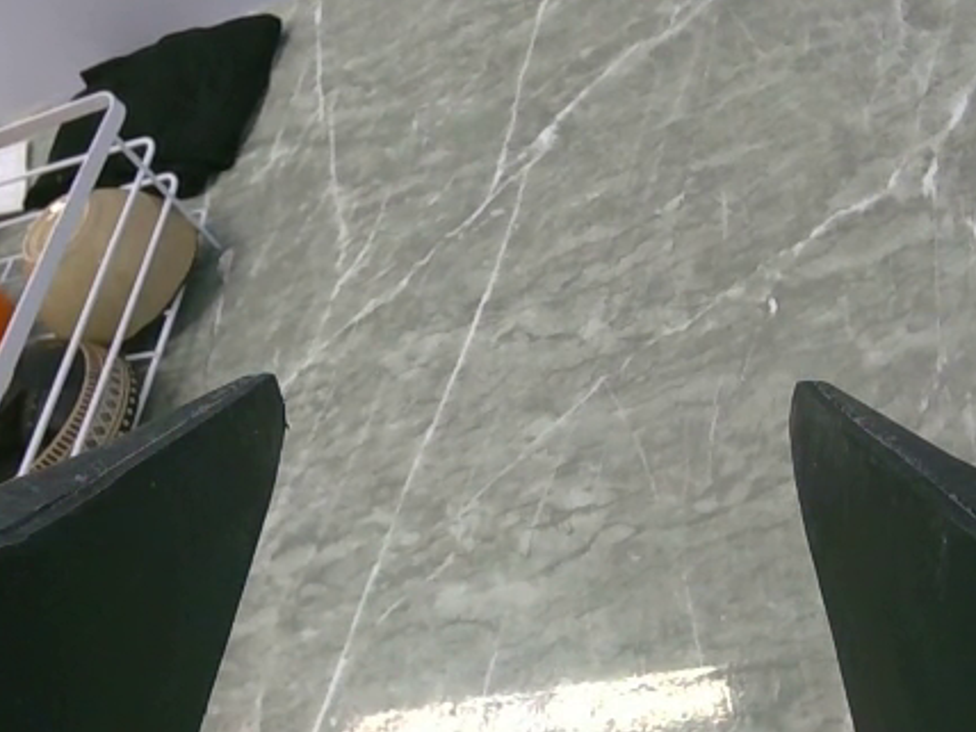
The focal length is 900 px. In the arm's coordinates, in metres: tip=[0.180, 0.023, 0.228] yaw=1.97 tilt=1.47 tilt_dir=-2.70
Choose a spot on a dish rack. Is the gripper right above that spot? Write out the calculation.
Dish rack: at (21, 334)
Spot straight below the gripper: (820, 660)
Error right in the picture ~ -0.344 m
Error up in the picture ~ 0.158 m
Picture right, in the arm's axes = (cos(yaw), sin(yaw)) = (cos(1.97), sin(1.97)) = (-0.389, 0.921)
Picture up, in the arm's axes = (-sin(yaw), cos(yaw)) = (-0.921, -0.389)
Move = error right * picture right + error up * picture up = -0.344 * (-0.389, 0.921) + 0.158 * (-0.921, -0.389) = (-0.012, -0.378) m
Target = tip + move = (0.180, 0.023) + (-0.012, -0.378) = (0.168, -0.355) m
Distance to move = sqrt((-0.012)**2 + (-0.378)**2) = 0.378 m
Lined up (within 0.02 m)? 0.378 >= 0.02, so no
